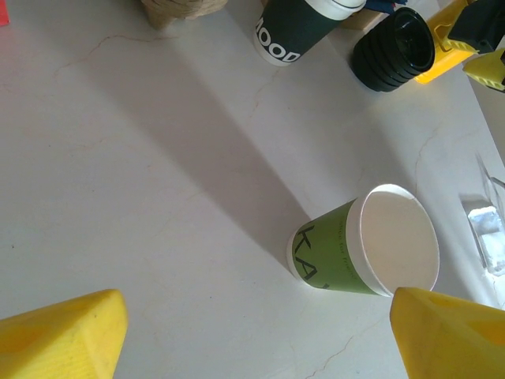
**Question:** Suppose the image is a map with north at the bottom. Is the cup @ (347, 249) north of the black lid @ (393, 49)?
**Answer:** Yes

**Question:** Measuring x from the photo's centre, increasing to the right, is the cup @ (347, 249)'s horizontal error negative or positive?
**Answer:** Positive

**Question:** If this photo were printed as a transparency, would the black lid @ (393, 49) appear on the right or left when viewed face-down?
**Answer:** Left

